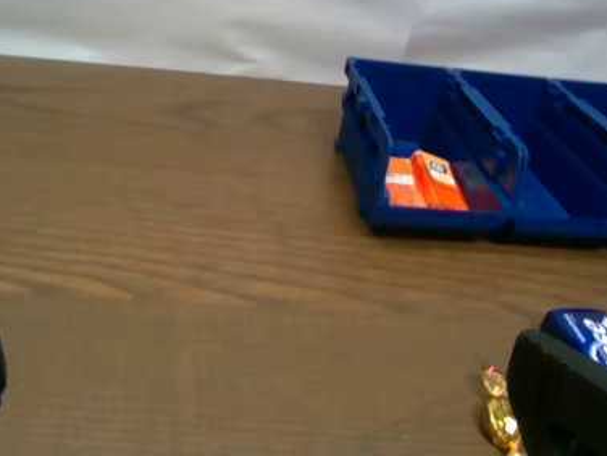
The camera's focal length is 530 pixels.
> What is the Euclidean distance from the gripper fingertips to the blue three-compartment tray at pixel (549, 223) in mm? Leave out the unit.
368
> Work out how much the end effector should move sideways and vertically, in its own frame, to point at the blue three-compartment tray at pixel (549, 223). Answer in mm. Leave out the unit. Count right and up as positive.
[209, -137]
